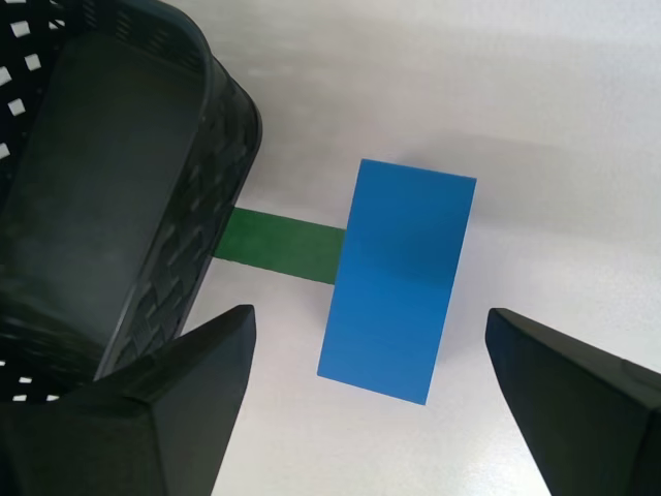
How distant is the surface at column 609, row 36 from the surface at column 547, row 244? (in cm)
Roughly 8.6 centimetres in a straight line.
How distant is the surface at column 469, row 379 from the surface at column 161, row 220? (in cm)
Roughly 14.0 centimetres in a straight line.
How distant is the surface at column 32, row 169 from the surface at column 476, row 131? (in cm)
Roughly 23.1 centimetres in a straight line.
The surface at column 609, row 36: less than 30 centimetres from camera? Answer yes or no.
yes
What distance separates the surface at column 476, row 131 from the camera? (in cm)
It's 17.1 centimetres away.
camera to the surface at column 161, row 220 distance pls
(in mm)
136 millimetres or so.
